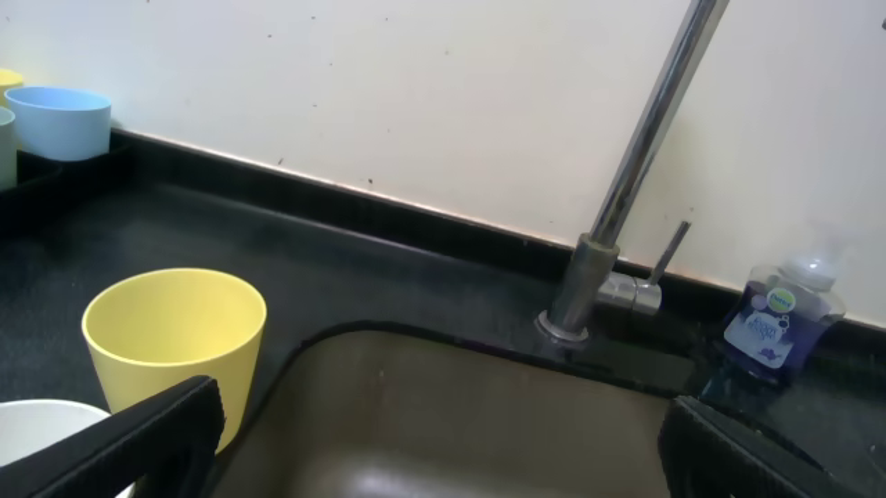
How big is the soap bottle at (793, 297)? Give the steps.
Actual size ≈ 14.6 cm
Opposite edges: (740, 365), (838, 240)
Size in pixels = sqrt((838 - 740)^2 + (365 - 240)^2) = 159 px
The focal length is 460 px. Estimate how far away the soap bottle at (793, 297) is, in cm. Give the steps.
Depth = focal length * actual size / size in pixels = 460 * 14.6 / 159 = 42.2 cm
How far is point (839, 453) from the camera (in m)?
0.368
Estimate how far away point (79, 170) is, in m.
0.410
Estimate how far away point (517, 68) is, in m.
0.425
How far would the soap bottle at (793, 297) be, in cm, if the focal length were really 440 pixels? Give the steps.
Depth = focal length * actual size / size in pixels = 440 * 14.6 / 159 = 40.4 cm
